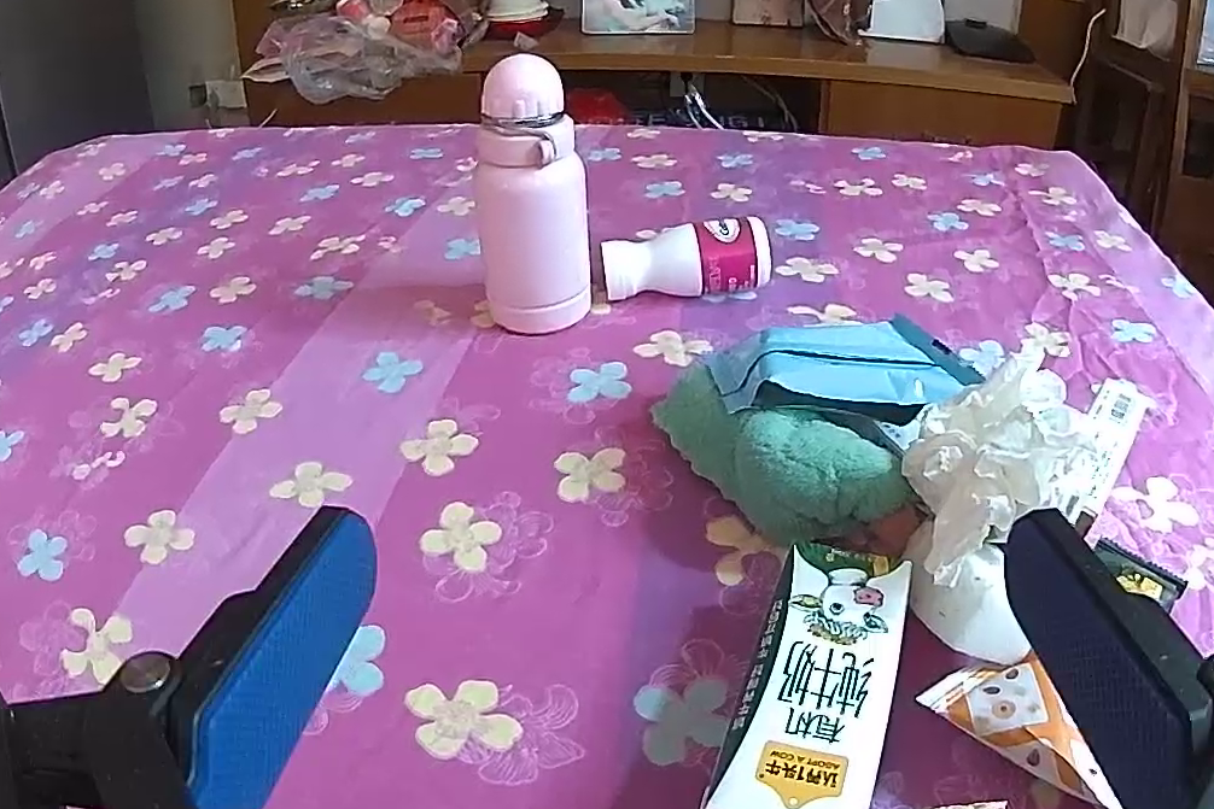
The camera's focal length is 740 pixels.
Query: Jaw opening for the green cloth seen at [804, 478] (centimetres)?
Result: 5.5
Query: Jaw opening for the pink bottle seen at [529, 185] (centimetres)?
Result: 6.4
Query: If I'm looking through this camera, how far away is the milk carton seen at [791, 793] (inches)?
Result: 7.1
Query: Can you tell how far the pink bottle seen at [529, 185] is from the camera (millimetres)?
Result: 410
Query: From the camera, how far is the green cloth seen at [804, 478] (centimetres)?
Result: 29.2
